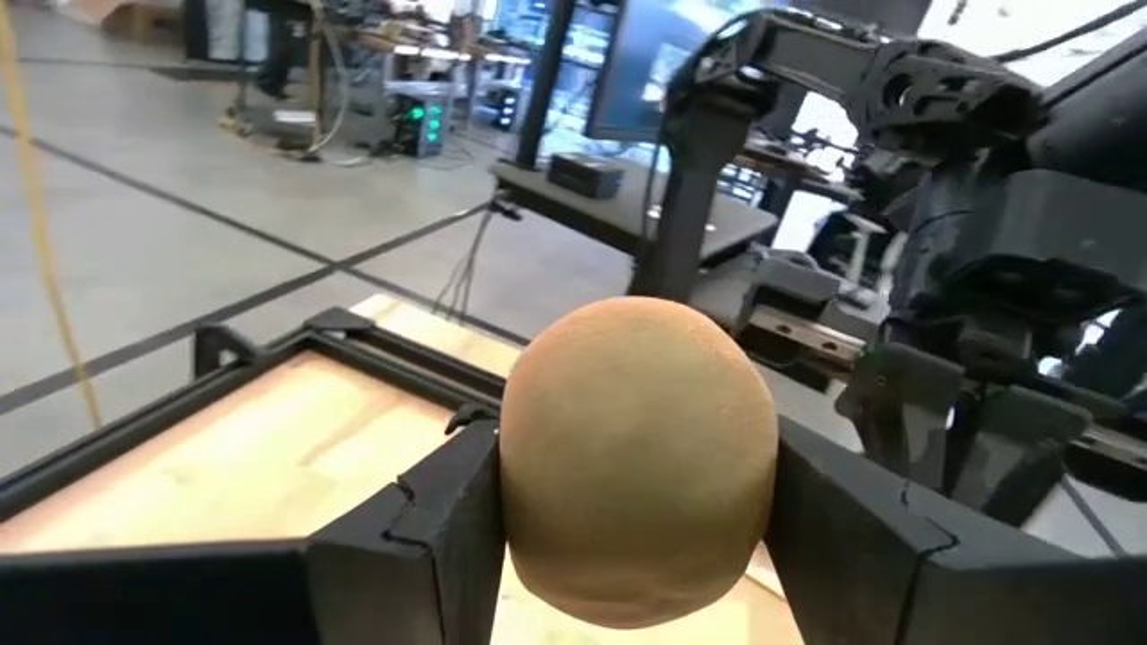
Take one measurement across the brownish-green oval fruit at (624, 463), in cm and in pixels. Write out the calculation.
Physical size ~ 3.9 cm
Edges: (502, 463), (775, 463)
Size in the image = 775 - 502 = 273 px
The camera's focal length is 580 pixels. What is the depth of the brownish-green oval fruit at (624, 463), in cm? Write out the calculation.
Distance from the camera = focal length * physical size / size in the image = 580 * 3.9 / 273 = 8.3 cm
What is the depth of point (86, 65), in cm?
448.9
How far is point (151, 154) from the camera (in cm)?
340.6
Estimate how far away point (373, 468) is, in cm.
54.2
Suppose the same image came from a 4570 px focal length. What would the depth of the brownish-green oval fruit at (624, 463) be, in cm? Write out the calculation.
Distance from the camera = focal length * physical size / size in the image = 4570 * 3.9 / 273 = 65.3 cm
